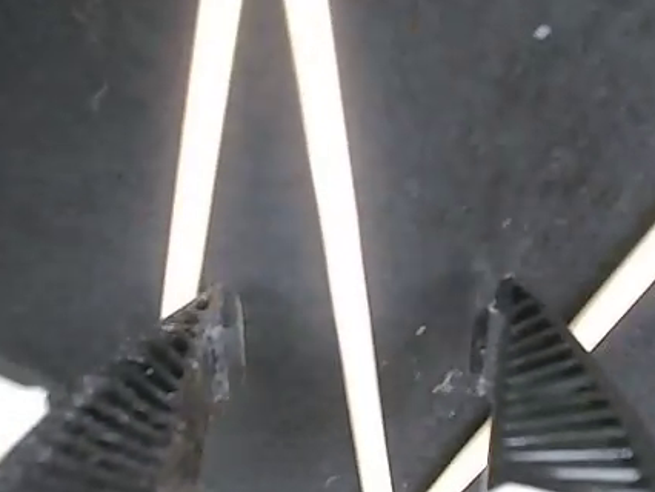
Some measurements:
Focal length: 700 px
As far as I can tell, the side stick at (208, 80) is 117 millimetres from the camera.
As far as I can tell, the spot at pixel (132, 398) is 100 millimetres from the camera.
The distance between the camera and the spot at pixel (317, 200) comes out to 128 millimetres.
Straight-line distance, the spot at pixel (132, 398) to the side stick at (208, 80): 53 millimetres.
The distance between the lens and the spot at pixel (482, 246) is 132 millimetres.
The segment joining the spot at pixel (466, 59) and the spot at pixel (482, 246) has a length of 36 millimetres.
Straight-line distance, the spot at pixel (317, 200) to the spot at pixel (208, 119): 25 millimetres.
